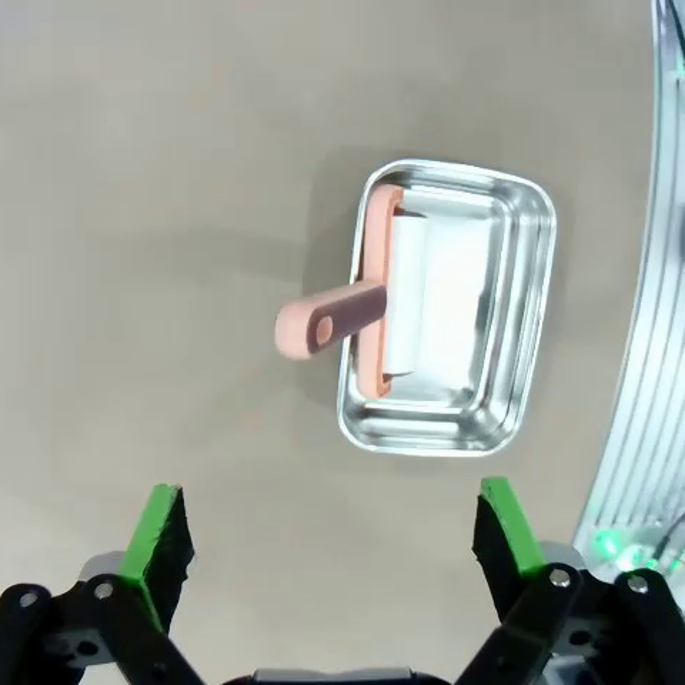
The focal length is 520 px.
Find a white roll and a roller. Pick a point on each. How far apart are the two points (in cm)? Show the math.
White roll: pixel (408, 229), depth ≈ 30.9 cm
Roller: pixel (377, 310), depth ≈ 28.9 cm
Difference across the image ≈ 5.6 cm
Depth difference = 30.9 - 28.9 = 2.0 cm
Distance = sqrt(difference across the image^2 + depth difference^2) = sqrt(5.6^2 + 2.0^2) = 5.9 cm
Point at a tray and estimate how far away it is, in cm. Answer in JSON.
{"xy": [460, 406], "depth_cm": 38.4}
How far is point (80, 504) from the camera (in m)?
0.395
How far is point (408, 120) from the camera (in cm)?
33.7
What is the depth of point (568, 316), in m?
0.376
